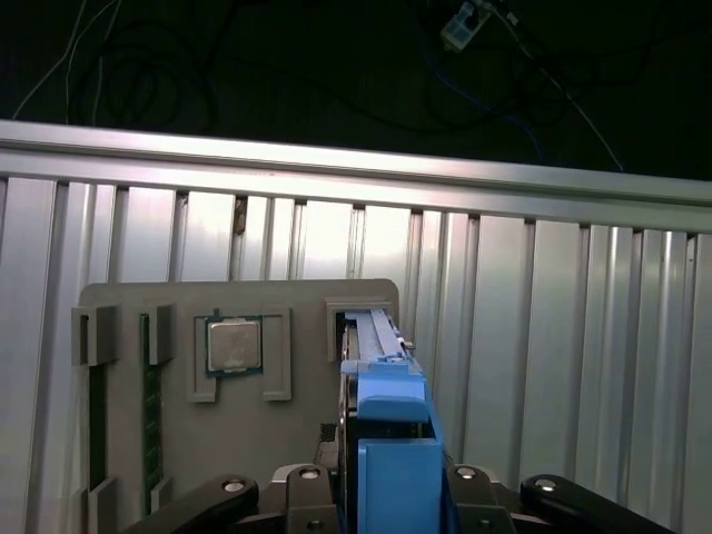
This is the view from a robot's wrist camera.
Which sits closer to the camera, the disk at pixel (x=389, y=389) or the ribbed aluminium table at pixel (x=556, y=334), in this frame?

the disk

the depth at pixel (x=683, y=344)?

~309 mm

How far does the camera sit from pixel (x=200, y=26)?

~1127 mm

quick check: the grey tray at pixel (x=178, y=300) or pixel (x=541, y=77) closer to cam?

the grey tray at pixel (x=178, y=300)

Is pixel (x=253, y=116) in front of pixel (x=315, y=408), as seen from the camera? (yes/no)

no

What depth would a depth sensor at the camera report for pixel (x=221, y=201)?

~297 mm

